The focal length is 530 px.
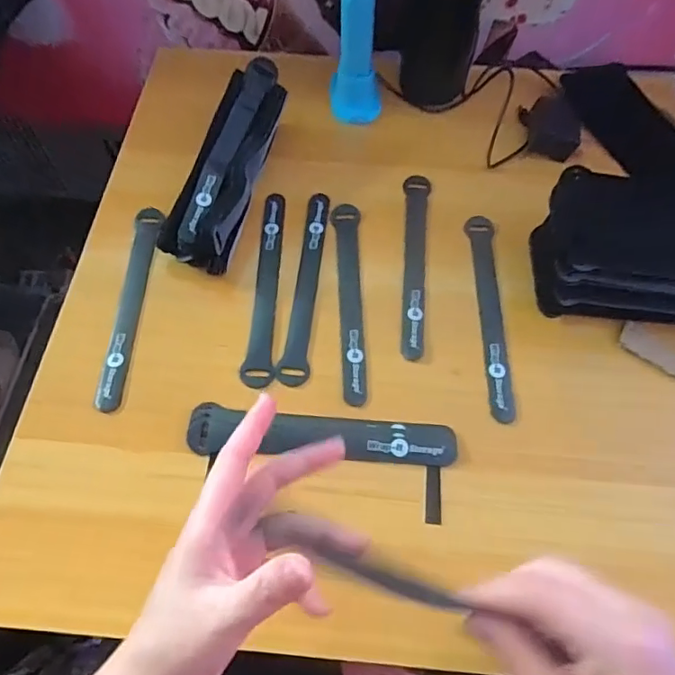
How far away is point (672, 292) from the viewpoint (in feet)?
1.462

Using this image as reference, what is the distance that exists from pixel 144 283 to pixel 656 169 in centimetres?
58.9

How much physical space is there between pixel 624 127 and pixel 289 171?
411 millimetres

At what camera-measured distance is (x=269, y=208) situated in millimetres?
525

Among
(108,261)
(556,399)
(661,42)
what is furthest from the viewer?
(661,42)

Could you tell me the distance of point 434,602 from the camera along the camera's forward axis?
267mm

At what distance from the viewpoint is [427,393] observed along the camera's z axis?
0.425 meters

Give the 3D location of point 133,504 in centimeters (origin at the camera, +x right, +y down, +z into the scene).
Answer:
(-15.6, 12.8, 40.6)

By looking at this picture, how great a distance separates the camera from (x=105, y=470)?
405 mm

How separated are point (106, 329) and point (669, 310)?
18.84 inches

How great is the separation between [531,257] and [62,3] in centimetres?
68.4

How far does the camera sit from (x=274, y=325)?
1.494 feet

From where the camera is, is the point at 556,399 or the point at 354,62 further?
the point at 354,62

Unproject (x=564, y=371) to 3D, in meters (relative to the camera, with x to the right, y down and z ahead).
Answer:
(0.190, 0.028, 0.442)

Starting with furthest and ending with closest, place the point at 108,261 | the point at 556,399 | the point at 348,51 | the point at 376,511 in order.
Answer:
the point at 348,51 > the point at 108,261 > the point at 556,399 > the point at 376,511

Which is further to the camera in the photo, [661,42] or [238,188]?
[661,42]

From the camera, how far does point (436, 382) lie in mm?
430

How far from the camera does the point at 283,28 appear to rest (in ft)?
2.246

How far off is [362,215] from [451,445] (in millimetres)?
244

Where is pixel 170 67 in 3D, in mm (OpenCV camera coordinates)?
(-200, -323, 634)

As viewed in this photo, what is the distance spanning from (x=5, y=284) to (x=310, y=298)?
860mm

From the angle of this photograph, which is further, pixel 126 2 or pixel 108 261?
pixel 126 2

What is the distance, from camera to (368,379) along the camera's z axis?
429mm
